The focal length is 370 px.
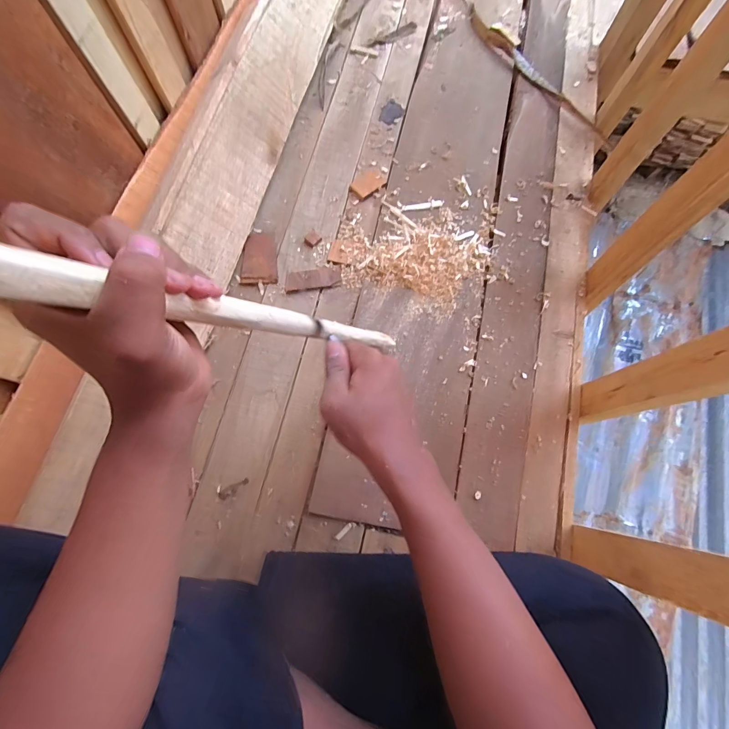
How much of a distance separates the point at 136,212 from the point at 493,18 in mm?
864

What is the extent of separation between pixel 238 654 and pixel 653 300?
48.49 inches

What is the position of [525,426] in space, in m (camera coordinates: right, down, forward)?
(0.237, 0.092, 0.538)

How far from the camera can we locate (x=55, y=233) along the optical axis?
17.3 centimetres

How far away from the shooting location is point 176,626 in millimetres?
313

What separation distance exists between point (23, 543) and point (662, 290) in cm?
138.6

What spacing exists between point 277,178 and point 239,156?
7.0 centimetres

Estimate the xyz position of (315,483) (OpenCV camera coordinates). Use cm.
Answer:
(-6.7, 16.5, 50.5)

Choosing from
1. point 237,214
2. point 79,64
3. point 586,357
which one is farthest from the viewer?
point 586,357

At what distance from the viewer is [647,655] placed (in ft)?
1.098

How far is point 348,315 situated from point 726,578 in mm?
497

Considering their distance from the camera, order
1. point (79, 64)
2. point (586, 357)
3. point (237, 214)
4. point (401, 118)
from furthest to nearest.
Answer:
1. point (586, 357)
2. point (401, 118)
3. point (237, 214)
4. point (79, 64)

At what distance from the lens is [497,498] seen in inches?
20.15

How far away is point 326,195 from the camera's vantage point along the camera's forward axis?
658 millimetres

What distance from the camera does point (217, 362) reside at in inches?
21.84

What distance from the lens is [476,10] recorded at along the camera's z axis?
0.807 meters

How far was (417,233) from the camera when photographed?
61.5cm

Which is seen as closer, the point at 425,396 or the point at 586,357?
the point at 425,396

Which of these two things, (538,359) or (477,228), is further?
(477,228)

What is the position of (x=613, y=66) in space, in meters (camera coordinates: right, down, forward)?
(0.495, -0.592, 0.726)

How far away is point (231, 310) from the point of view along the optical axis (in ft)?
0.787

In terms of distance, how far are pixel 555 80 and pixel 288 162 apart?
579 mm

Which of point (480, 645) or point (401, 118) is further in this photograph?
point (401, 118)
